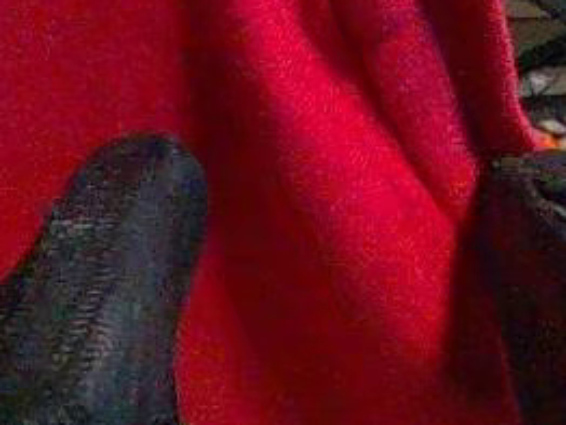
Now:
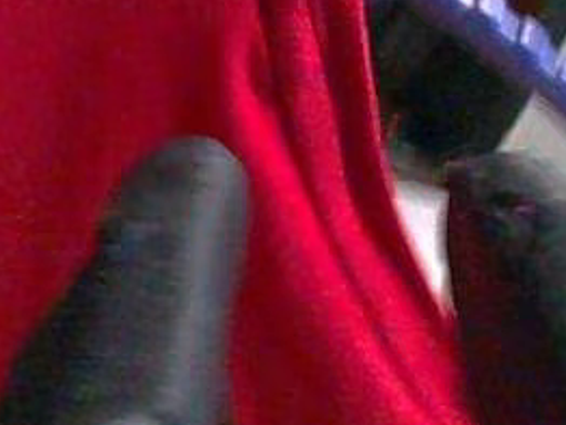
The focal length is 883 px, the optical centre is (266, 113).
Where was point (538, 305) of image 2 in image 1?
on the gripper
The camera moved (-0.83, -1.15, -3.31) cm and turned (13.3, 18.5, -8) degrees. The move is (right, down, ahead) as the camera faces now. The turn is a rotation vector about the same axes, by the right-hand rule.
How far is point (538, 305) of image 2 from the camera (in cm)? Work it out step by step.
Match in image 1: it moves with the camera, so can't triangulate
Depth by eye ≈ 6.9 cm
